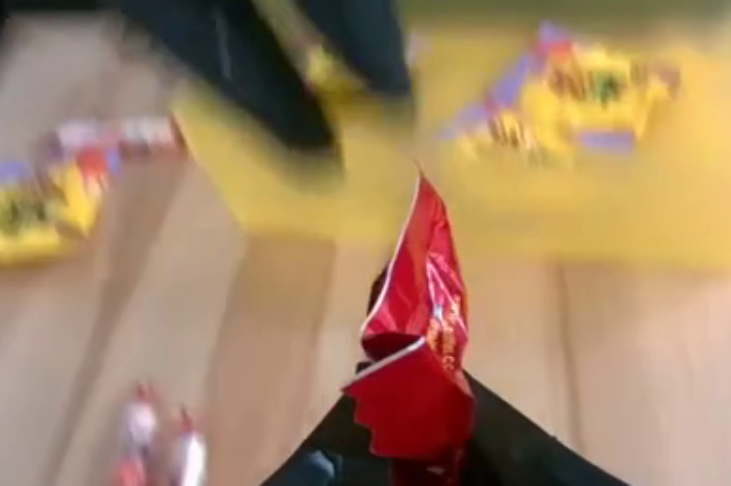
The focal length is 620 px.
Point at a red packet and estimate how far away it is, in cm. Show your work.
Position in the image: (410, 391)
Edges: (355, 407), (473, 399)
Size in pixels = √((473 − 355)² + (407 − 399)²) = 118 px
Physical size ≈ 1.7 cm
Distance from the camera = focal length × physical size ÷ size in pixels = 620 × 1.7 ÷ 118 = 8.9 cm
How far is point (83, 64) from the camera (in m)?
0.388
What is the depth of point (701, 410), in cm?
22.0
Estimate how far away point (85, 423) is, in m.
0.234
